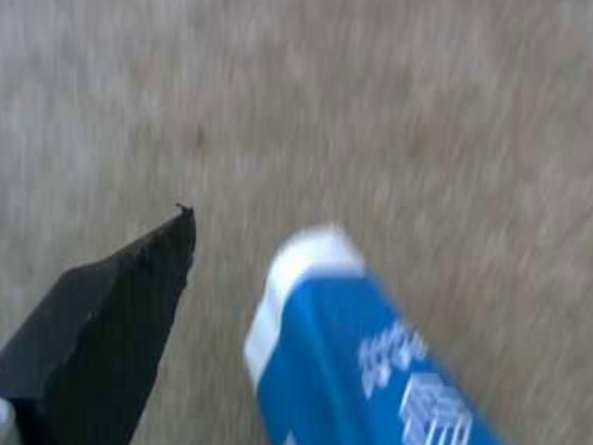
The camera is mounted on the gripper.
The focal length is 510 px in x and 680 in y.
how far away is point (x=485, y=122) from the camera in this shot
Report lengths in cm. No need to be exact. About 28 cm from the camera.
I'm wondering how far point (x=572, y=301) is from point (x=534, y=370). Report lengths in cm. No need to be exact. approx 3 cm
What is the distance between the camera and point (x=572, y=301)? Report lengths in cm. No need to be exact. 22 cm from the camera.
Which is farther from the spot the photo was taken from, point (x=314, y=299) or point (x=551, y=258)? Probably point (x=551, y=258).
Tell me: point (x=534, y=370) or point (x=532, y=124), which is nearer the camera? Point (x=534, y=370) is closer.
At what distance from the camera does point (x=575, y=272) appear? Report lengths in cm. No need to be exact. 23 cm from the camera.
